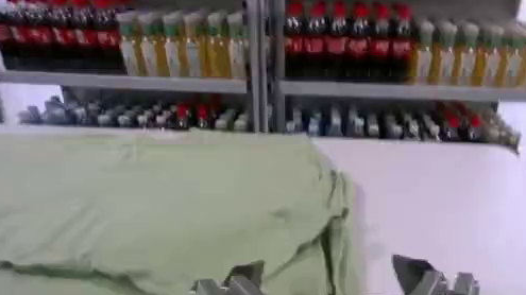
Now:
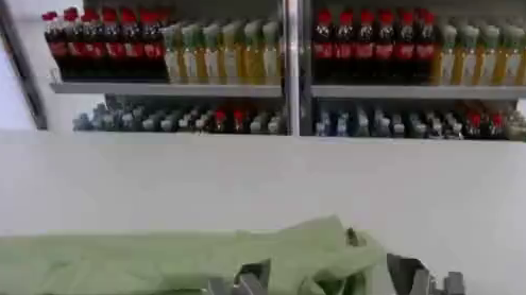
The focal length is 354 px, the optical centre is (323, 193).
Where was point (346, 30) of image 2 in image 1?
[318, 23]
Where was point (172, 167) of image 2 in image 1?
[78, 167]
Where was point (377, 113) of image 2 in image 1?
[351, 112]
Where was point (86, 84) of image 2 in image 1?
[32, 73]
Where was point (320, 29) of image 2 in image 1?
[290, 21]
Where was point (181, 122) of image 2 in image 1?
[140, 118]
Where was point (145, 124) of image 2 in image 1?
[100, 119]
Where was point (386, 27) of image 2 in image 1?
[360, 21]
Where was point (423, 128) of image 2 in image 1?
[399, 130]
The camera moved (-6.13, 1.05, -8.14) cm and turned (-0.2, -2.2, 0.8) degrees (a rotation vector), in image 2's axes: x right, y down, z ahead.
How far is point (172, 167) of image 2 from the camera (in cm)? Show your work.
Same point in image 1: (78, 167)
Lens distortion: small
Without the rotation = (78, 167) rotated by (0.2, 2.2, -0.8) degrees = (97, 170)
Disparity in x = 97 - 172 = -75 px
Pixels from centre = 97 - 323 = -226 px
Depth = (focal length * move right - pixels from centre * move ahead) / disparity = (354 * (-6.13) - (-226) * (-8.14)) / (-75) = (-2170.02 - 1839.64) / (-75) = -4009.66 / (-75) = 53.5 cm
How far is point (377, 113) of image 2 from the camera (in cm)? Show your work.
Same point in image 1: (351, 112)
Lens distortion: small
Without the rotation = (351, 112) rotated by (0.2, 2.2, -0.8) degrees = (364, 110)
Disparity in x = 364 - 377 = -13 px
Pixels from centre = 364 - 323 = 41 px
Depth = (focal length * move right - pixels from centre * move ahead) / disparity = (354 * (-6.13) - 41 * (-8.14)) / (-13) = (-2170.02 - (-333.74)) / (-13) = -1836.28 / (-13) = 141.3 cm
